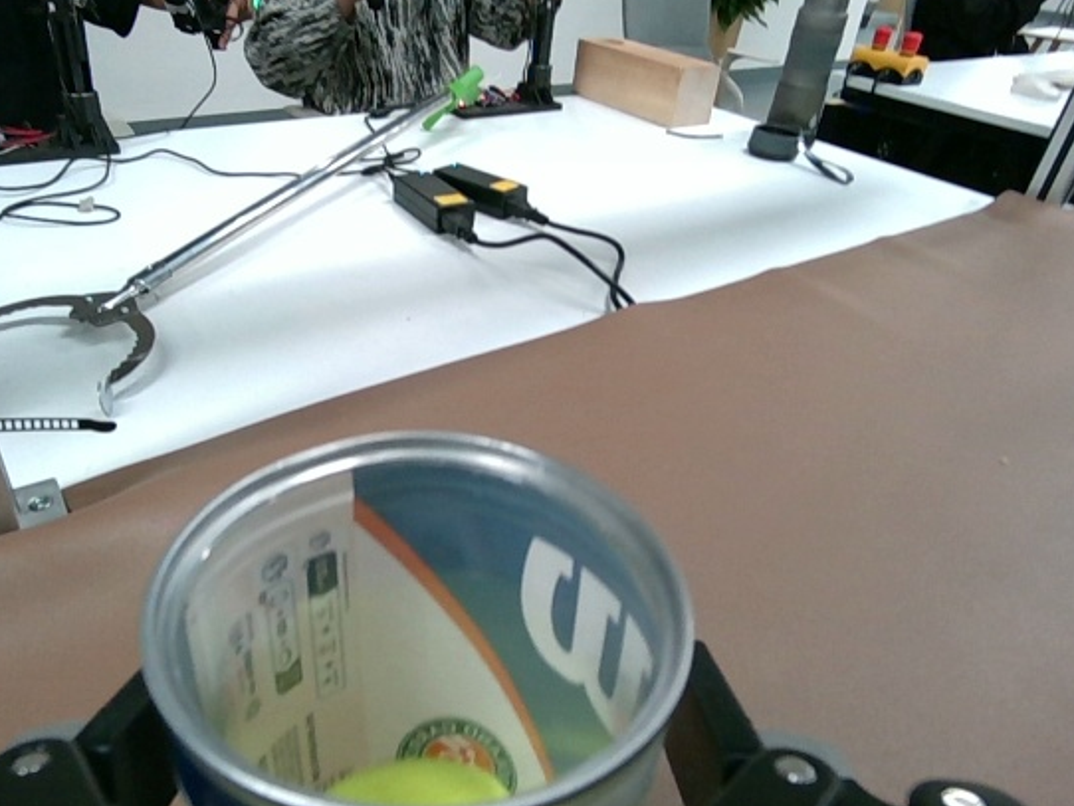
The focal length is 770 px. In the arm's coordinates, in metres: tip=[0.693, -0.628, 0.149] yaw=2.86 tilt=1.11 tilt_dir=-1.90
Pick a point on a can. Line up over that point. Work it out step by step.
Can: pixel (395, 595)
Where the gripper would land: (436, 727)
Error right in the image ≈ -0.011 m
Error up in the image ≈ 0.012 m
Image right, in the arm's axes = (cos(yaw), sin(yaw)) = (cos(2.86), sin(2.86)) = (-0.961, 0.278)
Image up, in the arm's axes = (-sin(yaw), cos(yaw)) = (-0.278, -0.961)
Move = error right × image right + error up × image up = -0.011 × (-0.961, 0.278) + 0.012 × (-0.278, -0.961) = (0.007, -0.015) m
Target = tip + move = (0.693, -0.628) + (0.007, -0.015) = (0.700, -0.643) m
Distance to move = √(0.007² + (-0.015)²) = 0.017 m
Lined up before moving (within 0.02 m)? 0.017 < 0.02, so yes
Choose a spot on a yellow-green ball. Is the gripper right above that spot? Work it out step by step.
Yellow-green ball: pixel (405, 783)
Where the gripper would land: (436, 727)
Error right in the image ≈ -0.006 m
Error up in the image ≈ -0.009 m
Image right, in the arm's axes = (cos(yaw), sin(yaw)) = (cos(2.86), sin(2.86)) = (-0.961, 0.278)
Image up, in the arm's axes = (-sin(yaw), cos(yaw)) = (-0.278, -0.961)
Move = error right × image right + error up × image up = -0.006 × (-0.961, 0.278) + (-0.009) × (-0.278, -0.961) = (0.008, 0.007) m
Target = tip + move = (0.693, -0.628) + (0.008, 0.007) = (0.701, -0.621) m
Distance to move = √(0.008² + 0.007²) = 0.011 m
Lined up (within 0.02 m)? 0.011 < 0.02, so yes
